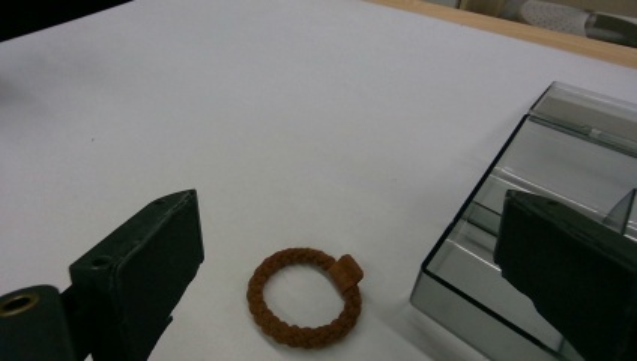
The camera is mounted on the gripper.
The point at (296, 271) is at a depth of 17 centimetres.
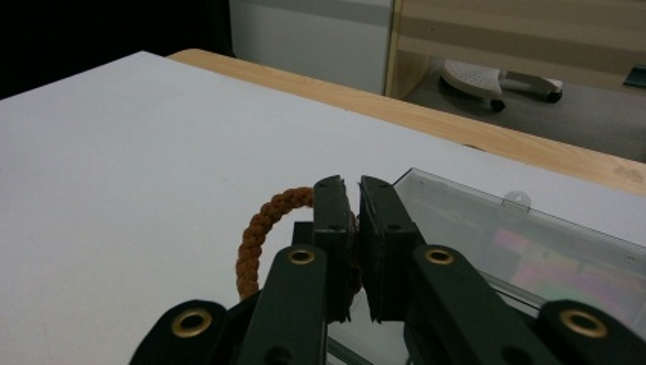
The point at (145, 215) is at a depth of 27 centimetres.
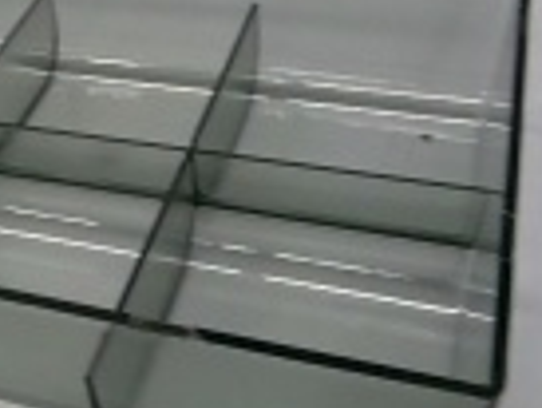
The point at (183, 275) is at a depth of 19 centimetres.
